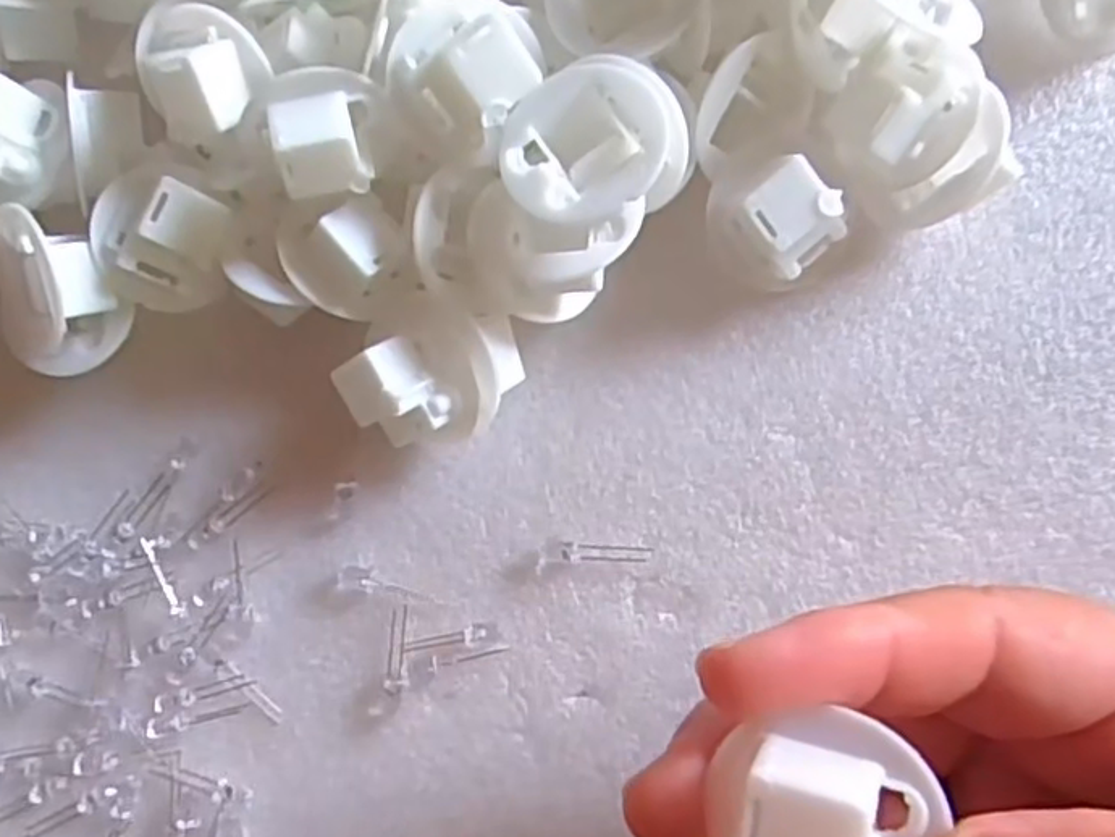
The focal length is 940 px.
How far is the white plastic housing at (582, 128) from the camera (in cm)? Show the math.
Edge pixels: (500, 143), (689, 143)
True size ≈ 3.7 cm
Size in pixels = 689 − 500 = 189 px
Depth = focal length × true size / size in pixels = 940 × 3.7 / 189 = 18.4 cm
